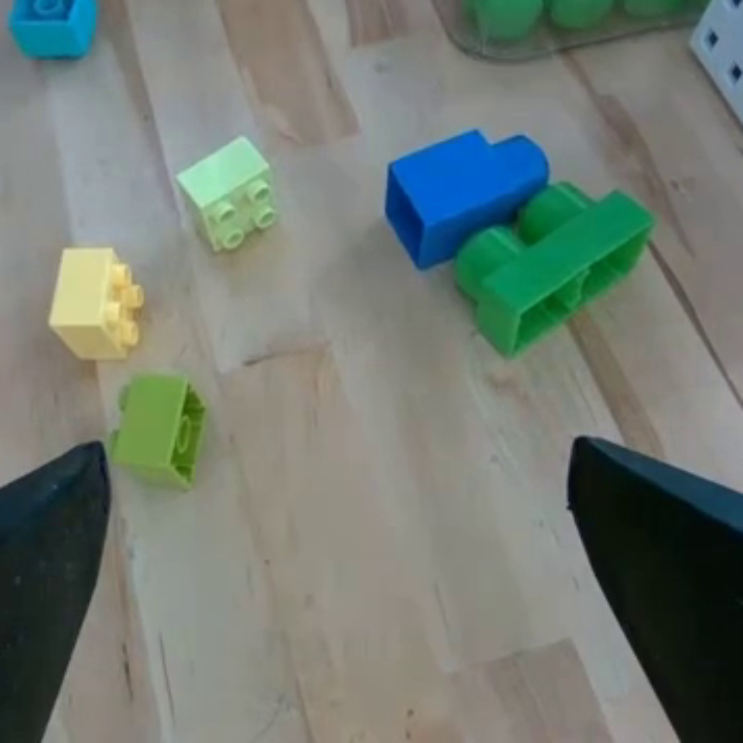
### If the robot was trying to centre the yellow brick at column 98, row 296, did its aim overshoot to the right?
yes

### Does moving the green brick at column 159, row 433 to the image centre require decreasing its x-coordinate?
no

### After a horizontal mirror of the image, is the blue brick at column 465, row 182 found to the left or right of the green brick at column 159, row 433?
left

